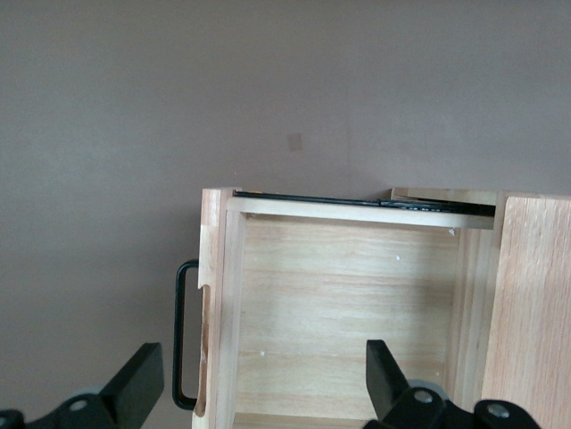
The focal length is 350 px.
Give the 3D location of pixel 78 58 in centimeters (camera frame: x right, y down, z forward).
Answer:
(-36.3, -27.8, 59.4)

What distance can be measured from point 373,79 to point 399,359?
45.5 cm

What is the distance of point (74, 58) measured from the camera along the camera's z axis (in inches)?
23.37

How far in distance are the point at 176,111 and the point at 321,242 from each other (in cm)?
37.2

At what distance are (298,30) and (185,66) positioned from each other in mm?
205

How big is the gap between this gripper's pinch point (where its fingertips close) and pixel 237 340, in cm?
27.5

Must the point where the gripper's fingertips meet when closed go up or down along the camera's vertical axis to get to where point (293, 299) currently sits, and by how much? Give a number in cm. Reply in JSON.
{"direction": "down", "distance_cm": 4.5}

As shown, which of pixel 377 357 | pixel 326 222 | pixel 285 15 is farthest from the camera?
pixel 285 15

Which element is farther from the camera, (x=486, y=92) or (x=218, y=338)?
(x=486, y=92)

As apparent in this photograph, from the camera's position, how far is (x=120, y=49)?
1.946 feet

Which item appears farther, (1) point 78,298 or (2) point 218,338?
(1) point 78,298

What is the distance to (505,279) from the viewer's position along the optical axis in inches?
11.87

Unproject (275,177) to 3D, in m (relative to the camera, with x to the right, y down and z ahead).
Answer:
(-0.023, -0.075, 0.618)

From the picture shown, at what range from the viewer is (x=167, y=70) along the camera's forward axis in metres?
0.597

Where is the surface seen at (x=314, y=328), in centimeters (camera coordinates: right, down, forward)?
(3.2, 13.4, 42.8)

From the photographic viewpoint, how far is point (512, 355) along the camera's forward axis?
1.014 ft

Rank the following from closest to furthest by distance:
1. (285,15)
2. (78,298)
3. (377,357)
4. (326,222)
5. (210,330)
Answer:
(377,357) < (210,330) < (326,222) < (285,15) < (78,298)

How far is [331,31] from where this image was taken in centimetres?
59.5

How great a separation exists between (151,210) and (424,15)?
0.587m

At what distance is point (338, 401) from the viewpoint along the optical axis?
43.9 cm

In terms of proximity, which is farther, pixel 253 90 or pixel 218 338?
pixel 253 90

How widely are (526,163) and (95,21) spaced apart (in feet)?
2.614

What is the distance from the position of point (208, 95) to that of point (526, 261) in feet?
1.726

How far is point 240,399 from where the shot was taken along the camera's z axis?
0.435m

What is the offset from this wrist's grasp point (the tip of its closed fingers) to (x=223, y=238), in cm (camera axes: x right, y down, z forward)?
(-4.9, -3.5, 16.3)

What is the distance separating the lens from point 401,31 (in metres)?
0.596

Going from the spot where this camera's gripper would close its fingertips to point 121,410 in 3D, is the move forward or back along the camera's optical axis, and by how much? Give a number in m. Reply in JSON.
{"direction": "back", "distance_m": 0.051}
